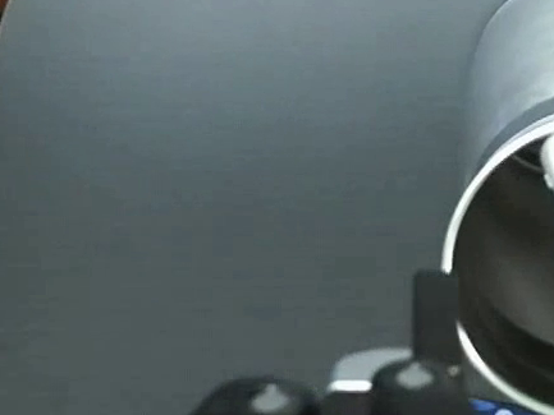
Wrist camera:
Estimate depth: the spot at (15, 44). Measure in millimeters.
roughly 492 millimeters
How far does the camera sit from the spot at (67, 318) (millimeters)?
roughly 543 millimeters
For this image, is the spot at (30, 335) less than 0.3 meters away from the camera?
no
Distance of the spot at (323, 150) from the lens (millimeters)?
roughly 470 millimeters
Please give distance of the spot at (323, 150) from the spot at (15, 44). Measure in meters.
roughly 0.160 meters
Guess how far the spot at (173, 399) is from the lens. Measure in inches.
roughly 21.4 inches
